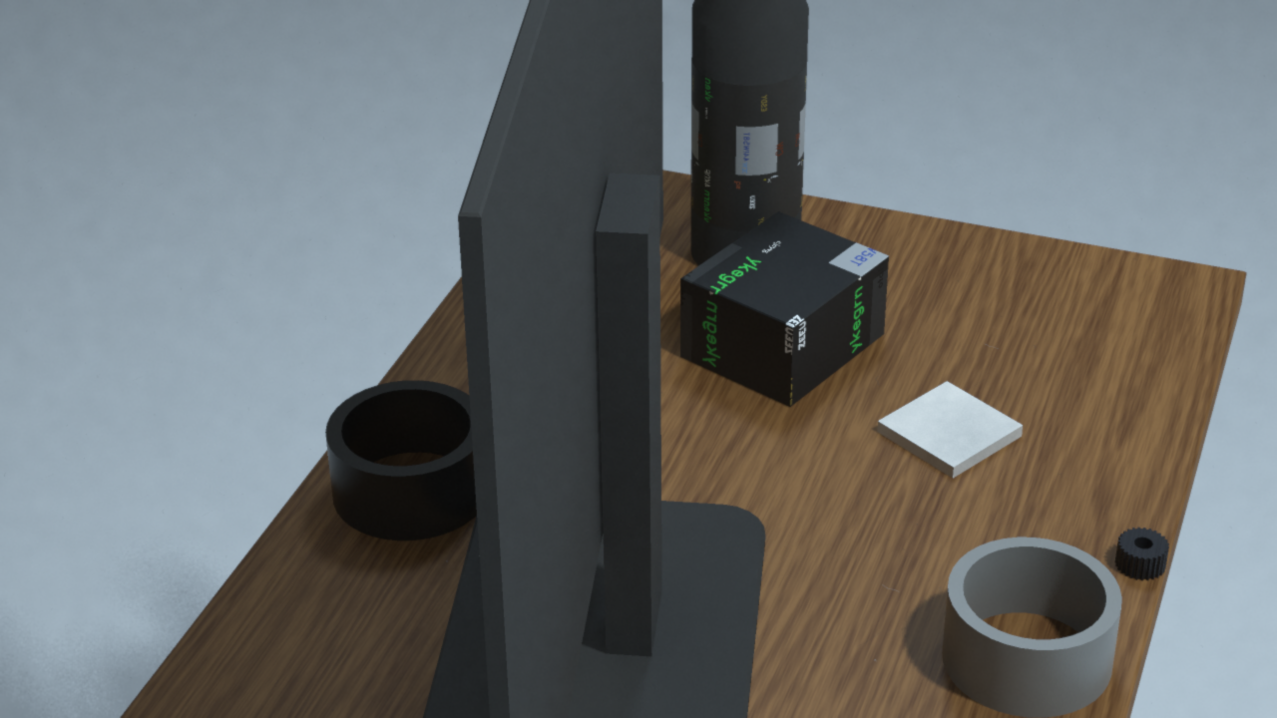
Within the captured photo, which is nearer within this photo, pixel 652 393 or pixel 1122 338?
pixel 652 393

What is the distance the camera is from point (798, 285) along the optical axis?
1462mm

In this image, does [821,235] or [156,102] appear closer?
[821,235]

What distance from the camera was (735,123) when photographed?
1512 millimetres

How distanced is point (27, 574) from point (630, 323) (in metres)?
1.749

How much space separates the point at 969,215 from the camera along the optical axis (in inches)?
131.59

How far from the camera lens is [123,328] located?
10.262ft

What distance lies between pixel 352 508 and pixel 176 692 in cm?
16.2

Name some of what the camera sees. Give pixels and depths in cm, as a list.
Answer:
- gear [1141,553]: 131.6 cm

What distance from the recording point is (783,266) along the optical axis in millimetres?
1480

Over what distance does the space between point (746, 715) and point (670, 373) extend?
0.325 metres

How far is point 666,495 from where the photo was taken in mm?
1390

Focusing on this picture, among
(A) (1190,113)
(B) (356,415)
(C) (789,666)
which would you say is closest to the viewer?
(C) (789,666)

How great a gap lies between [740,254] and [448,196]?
6.385 feet

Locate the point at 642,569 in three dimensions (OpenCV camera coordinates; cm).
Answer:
(0.2, 11.1, 122.4)

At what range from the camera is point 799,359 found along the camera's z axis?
1.447 metres

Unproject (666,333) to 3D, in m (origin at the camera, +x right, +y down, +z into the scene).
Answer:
(0.019, -0.017, 1.530)

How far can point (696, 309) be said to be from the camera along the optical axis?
4.840ft
